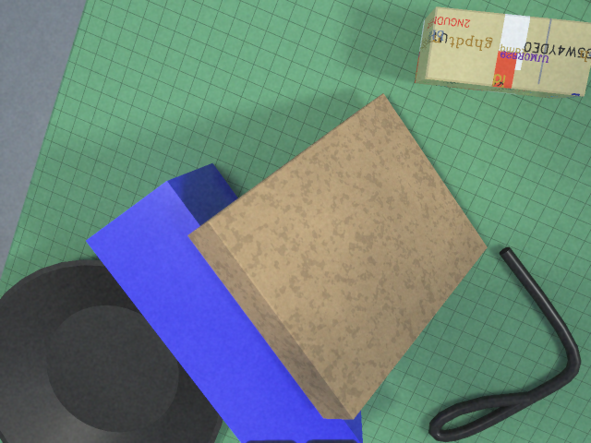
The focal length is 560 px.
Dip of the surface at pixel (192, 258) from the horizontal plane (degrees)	0°
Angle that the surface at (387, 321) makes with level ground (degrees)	46°
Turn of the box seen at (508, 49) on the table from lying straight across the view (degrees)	6°
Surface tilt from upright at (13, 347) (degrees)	57°
